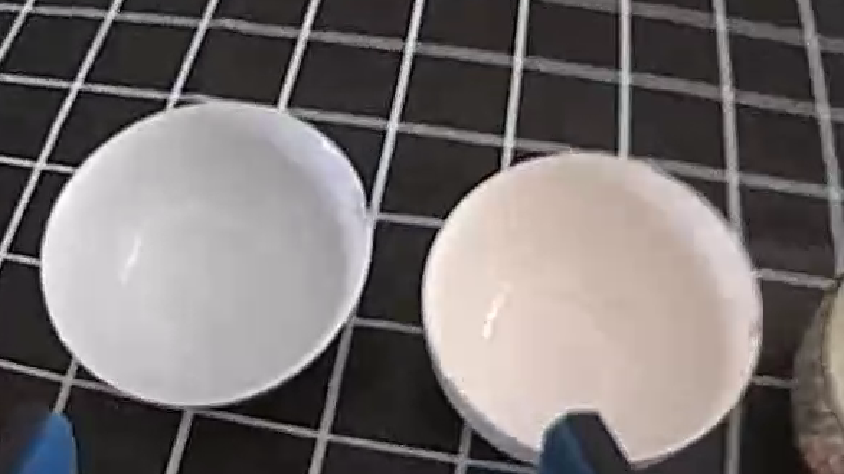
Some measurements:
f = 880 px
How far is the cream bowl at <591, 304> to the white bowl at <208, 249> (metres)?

0.133 m

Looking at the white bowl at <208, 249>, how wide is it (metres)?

0.111 m

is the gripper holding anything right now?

no, nothing gripped

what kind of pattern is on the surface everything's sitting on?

white grid lines on black

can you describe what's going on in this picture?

two empty round bowls sit side by side on a dark surface, the left one a cool white and the right one a warmer cream. part of another object with a mottled side shows at the right edge. blue tips poke in along the bottom of the view.

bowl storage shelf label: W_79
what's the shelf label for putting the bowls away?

the bowls go on the shelf labelled W_79.

